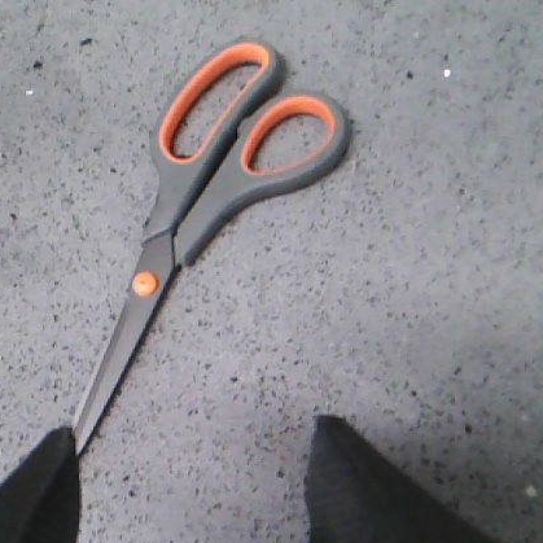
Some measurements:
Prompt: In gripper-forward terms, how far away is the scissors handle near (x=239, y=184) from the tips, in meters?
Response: about 0.164 meters

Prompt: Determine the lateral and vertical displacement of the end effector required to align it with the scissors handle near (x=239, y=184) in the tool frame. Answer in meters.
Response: right 0.019 meters, then up 0.022 meters

